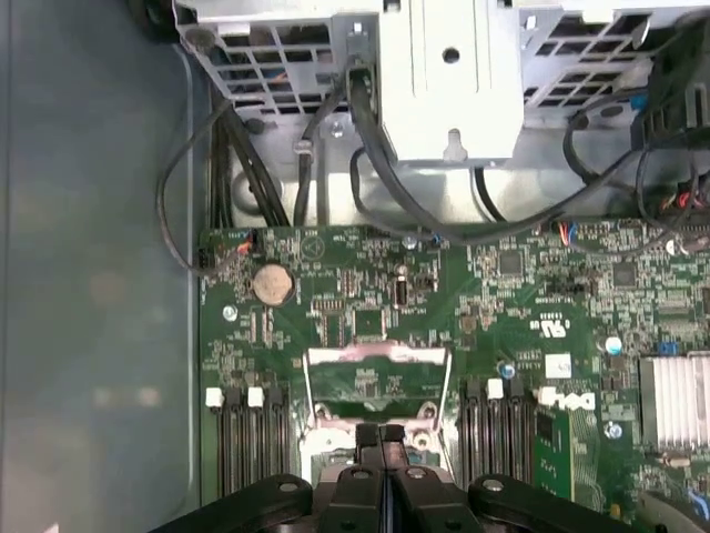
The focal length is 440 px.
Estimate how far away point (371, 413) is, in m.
0.223
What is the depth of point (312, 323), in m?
0.228
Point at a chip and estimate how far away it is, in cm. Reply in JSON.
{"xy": [508, 260], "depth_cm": 22.7}
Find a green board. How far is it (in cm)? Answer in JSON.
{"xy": [371, 328], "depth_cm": 22.7}
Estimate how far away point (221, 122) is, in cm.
24.4
